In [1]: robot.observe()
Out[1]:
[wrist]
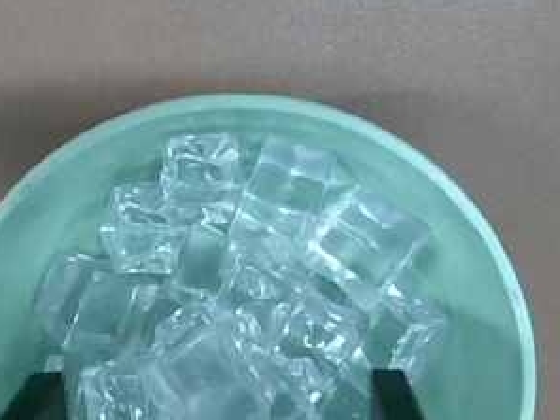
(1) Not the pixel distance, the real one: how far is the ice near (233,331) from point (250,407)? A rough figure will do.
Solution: around 20 mm
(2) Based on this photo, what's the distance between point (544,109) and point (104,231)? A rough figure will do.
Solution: around 125 mm
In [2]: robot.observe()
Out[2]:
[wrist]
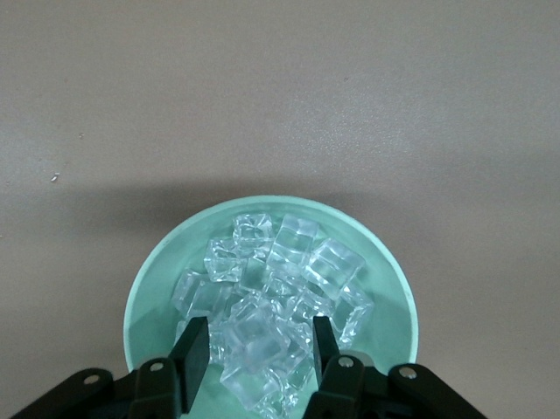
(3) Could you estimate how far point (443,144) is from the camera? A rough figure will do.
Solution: around 192 mm
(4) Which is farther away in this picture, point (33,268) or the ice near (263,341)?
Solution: point (33,268)
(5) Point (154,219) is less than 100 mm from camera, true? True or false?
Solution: false
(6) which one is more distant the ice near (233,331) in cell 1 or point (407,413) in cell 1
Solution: the ice near (233,331) in cell 1
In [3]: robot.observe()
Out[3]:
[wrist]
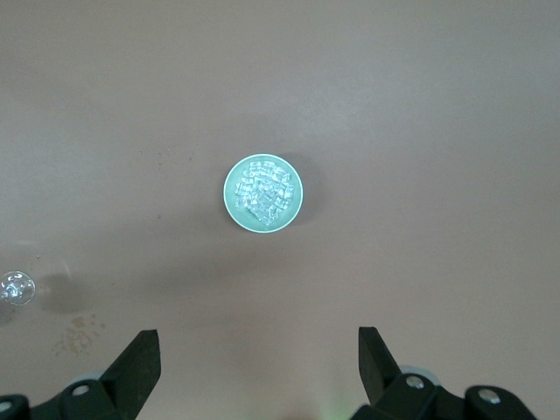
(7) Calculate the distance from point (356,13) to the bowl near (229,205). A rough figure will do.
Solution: around 390 mm
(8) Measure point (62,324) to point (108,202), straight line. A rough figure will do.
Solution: around 272 mm
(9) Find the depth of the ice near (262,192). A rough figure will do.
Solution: around 593 mm
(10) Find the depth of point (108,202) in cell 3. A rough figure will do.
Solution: around 629 mm
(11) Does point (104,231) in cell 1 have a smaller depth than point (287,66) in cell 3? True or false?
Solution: true
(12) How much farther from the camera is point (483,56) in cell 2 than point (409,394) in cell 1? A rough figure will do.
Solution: 41 mm
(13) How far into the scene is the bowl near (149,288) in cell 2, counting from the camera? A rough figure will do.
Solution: around 163 mm
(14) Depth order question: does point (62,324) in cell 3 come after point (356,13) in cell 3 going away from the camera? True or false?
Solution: true
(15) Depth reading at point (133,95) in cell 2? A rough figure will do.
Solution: around 189 mm
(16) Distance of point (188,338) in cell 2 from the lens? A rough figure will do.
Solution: around 135 mm
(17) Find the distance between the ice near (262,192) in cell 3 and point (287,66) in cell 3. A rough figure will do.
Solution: around 222 mm
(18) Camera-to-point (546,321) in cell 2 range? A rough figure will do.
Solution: around 204 mm
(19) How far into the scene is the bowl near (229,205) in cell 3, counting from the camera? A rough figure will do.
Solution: around 585 mm
